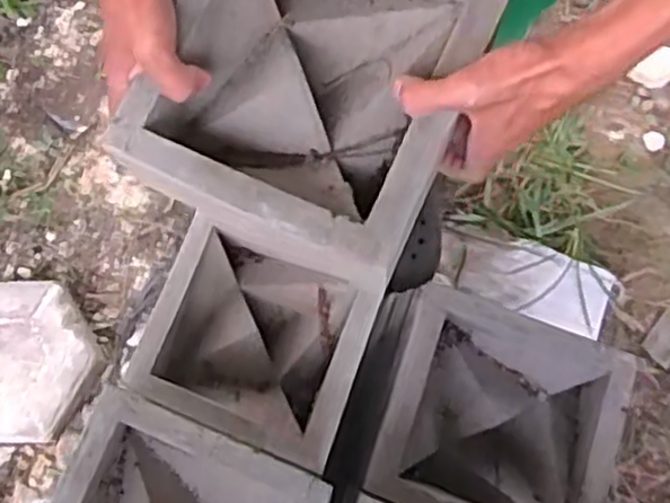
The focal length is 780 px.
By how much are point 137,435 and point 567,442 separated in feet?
1.311

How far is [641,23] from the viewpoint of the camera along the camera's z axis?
1.376 ft

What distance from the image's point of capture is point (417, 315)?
770 millimetres

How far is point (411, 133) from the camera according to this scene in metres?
0.471

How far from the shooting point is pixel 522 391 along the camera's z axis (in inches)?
30.84

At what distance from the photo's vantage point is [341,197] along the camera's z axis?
48.7 cm

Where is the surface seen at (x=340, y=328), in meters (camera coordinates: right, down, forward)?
(0.002, 0.072, 0.773)

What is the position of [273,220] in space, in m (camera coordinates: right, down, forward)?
(-0.038, -0.019, 0.471)

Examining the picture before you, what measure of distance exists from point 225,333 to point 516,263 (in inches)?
17.87

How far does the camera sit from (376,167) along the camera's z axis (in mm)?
514

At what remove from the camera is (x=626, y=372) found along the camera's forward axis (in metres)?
0.756

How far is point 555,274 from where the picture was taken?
1.060 meters

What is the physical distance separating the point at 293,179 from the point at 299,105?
0.049m

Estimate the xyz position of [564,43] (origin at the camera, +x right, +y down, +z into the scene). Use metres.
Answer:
(0.125, -0.116, 0.442)

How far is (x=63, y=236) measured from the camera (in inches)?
40.83

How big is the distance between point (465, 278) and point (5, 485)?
2.085 ft
